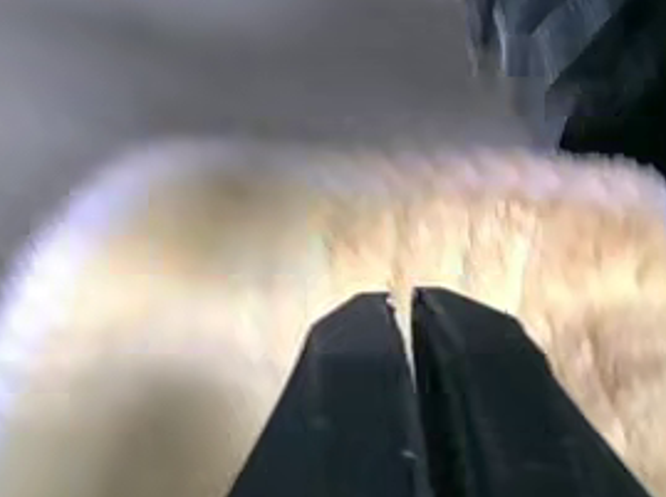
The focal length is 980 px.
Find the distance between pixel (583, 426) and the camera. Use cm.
7.3 cm
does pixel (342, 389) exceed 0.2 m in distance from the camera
no
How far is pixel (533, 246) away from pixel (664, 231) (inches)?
0.9 in
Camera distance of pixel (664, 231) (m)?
0.155 m
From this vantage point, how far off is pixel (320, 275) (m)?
0.148 m
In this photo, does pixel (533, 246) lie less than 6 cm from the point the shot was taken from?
no
